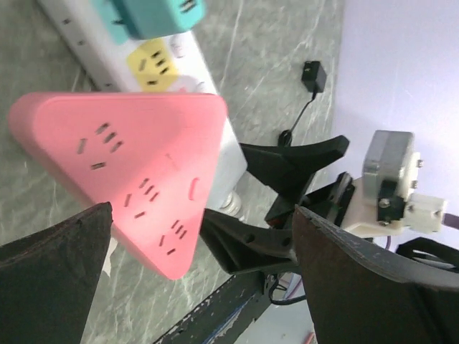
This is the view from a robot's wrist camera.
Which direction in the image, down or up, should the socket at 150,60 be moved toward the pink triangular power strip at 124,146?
down

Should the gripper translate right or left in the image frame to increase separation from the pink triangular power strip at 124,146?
right

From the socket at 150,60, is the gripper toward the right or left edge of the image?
right

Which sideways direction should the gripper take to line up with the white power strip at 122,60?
left

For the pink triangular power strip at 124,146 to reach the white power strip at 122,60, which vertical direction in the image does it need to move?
up

